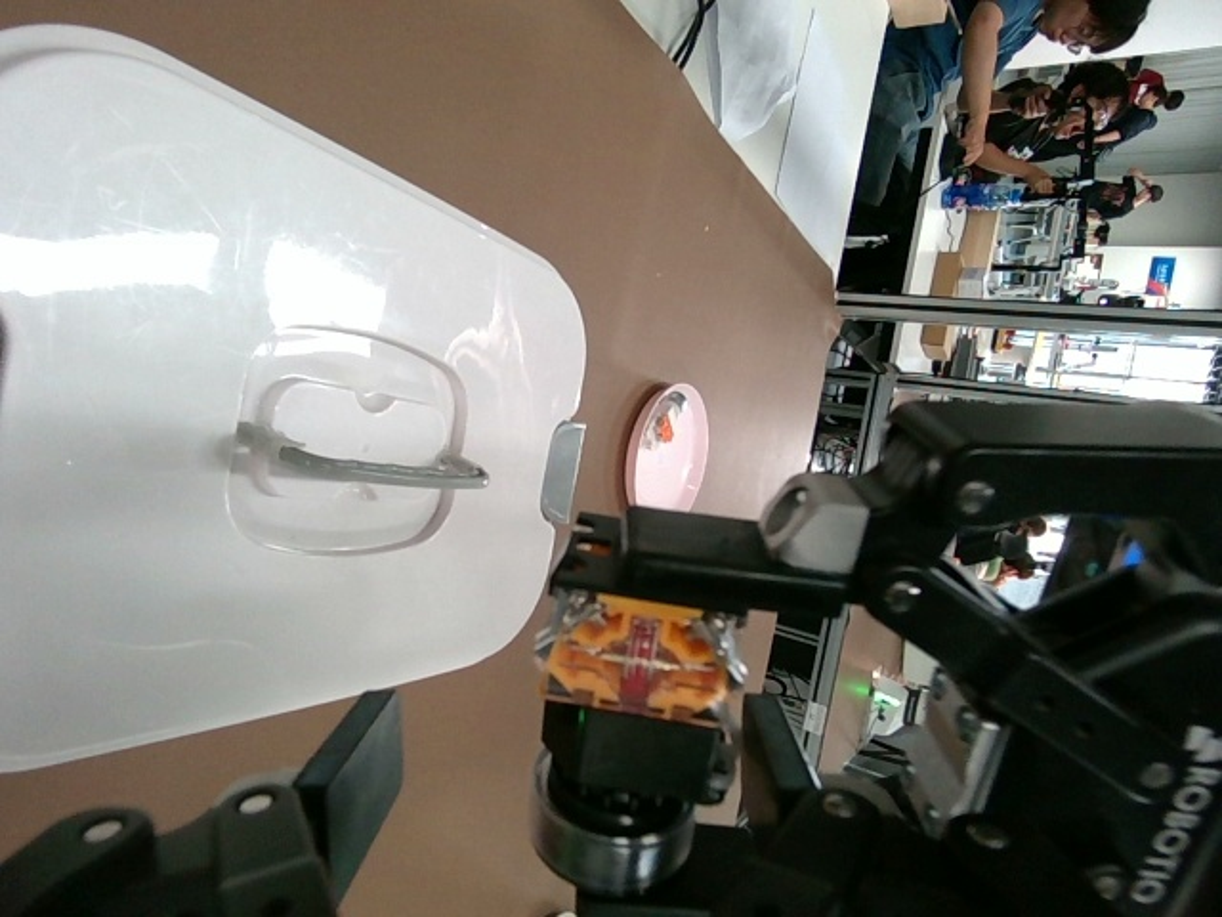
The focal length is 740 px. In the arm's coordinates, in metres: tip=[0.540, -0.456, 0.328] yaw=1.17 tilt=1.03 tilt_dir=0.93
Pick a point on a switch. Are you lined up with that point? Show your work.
Switch: pixel (640, 746)
Spot straight below the gripper: (561, 743)
Gap right in the image ≈ 0.009 m
Gap up in the image ≈ -0.001 m
Image right, in the arm's axes = (cos(yaw), sin(yaw)) = (cos(1.17), sin(1.17)) = (0.390, 0.921)
Image up, in the arm's axes = (-sin(yaw), cos(yaw)) = (-0.921, 0.390)
Move = gap right · image right + gap up · image up = 0.009 · (0.390, 0.921) + (-0.001) · (-0.921, 0.390) = (0.004, 0.008) m
New position = tip + move = (0.540, -0.456) + (0.004, 0.008) = (0.544, -0.448) m
Length of the move = √(0.004² + 0.008²) = 0.009 m
Lined up (within 0.02 m)? 0.009 < 0.02, so yes
